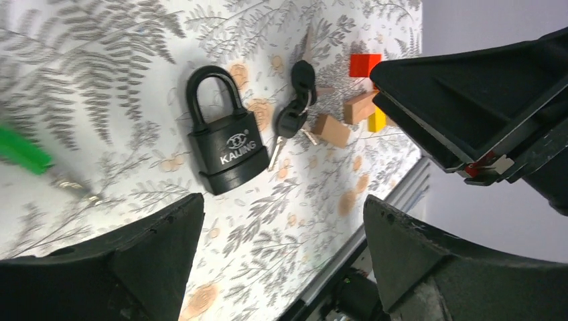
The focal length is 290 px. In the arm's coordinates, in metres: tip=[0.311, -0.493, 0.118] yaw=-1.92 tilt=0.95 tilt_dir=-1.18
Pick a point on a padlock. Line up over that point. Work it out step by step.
Padlock: pixel (225, 143)
Spot straight below the gripper: (186, 160)
Error right in the picture ≈ 0.017 m
Error up in the picture ≈ 0.015 m
Picture right, in the arm's axes = (cos(yaw), sin(yaw)) = (cos(-1.92), sin(-1.92)) = (-0.342, -0.940)
Picture up, in the arm's axes = (-sin(yaw), cos(yaw)) = (0.940, -0.342)
Move = error right · picture right + error up · picture up = 0.017 · (-0.342, -0.940) + 0.015 · (0.940, -0.342) = (0.008, -0.021) m
Target = tip + move = (0.311, -0.493) + (0.008, -0.021) = (0.319, -0.514) m
Distance to move = √(0.008² + (-0.021)²) = 0.022 m
Lined up before moving (within 0.02 m)? 0.022 ≥ 0.02, so no
